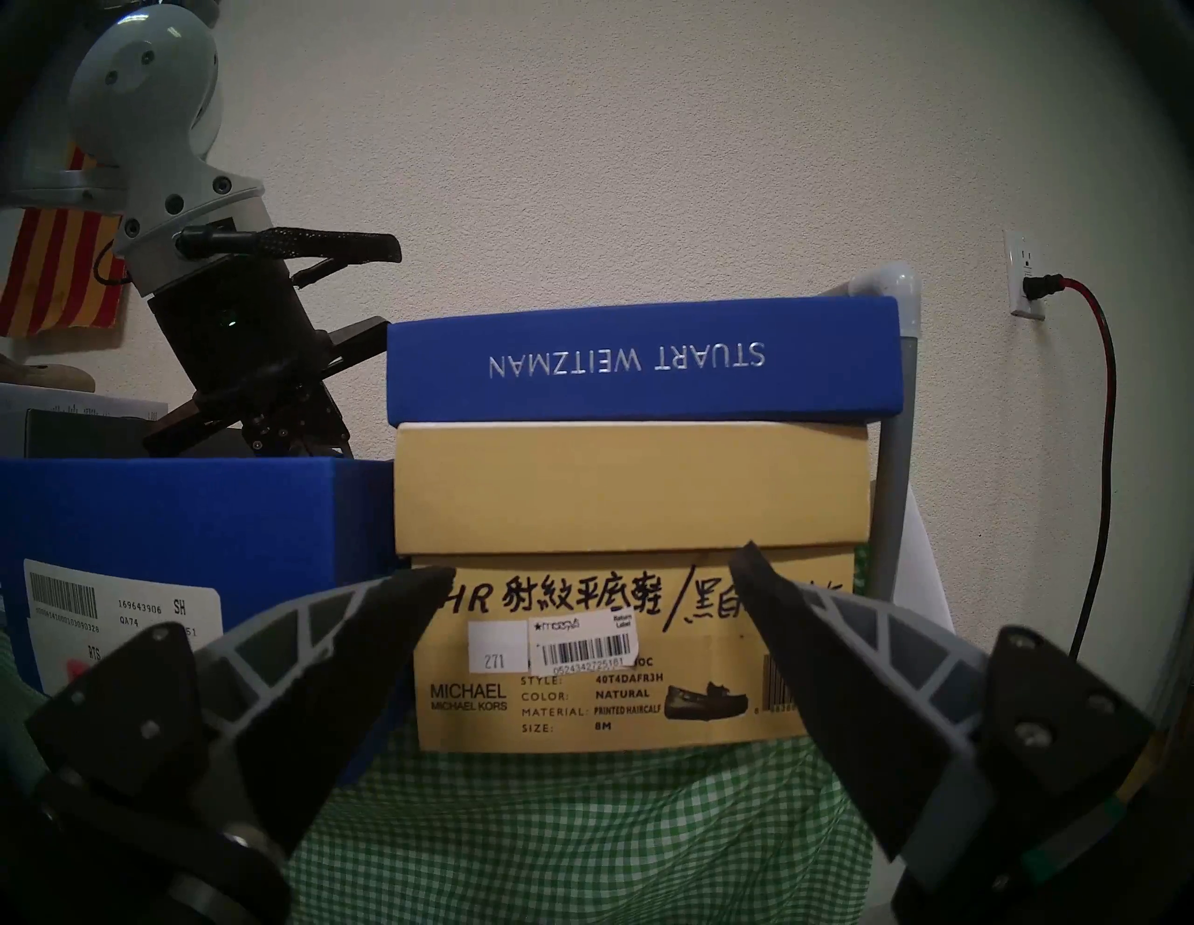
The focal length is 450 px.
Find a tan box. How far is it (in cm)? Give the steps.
Location: (630, 490)
Opposite edges: (395, 490), (869, 487)
Size in the image = sqrt((869 - 395)**2 + (490 - 487)**2) = 474 px
Actual size ~ 16.8 cm
Depth = focal length * actual size / size in the image = 450 * 16.8 / 474 = 15.9 cm
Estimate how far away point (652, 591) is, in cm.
15.3
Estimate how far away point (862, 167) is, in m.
0.47
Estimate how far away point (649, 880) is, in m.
0.16
